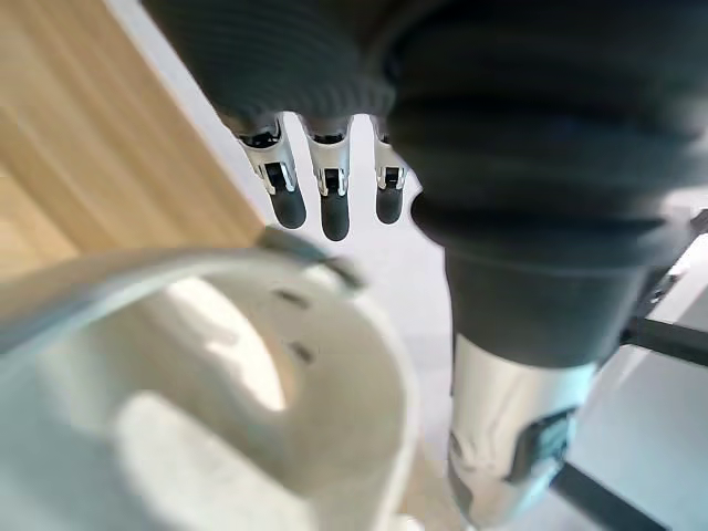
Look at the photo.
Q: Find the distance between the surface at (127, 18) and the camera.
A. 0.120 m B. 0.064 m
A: A.
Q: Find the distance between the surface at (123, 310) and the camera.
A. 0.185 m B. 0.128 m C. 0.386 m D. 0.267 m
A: B.
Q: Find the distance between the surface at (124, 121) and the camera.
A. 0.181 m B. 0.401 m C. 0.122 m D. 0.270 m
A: C.
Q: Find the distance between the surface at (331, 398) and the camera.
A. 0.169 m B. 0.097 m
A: A.
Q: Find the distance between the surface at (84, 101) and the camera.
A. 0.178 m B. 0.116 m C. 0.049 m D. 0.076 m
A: B.
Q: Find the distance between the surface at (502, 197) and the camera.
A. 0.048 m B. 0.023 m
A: A.
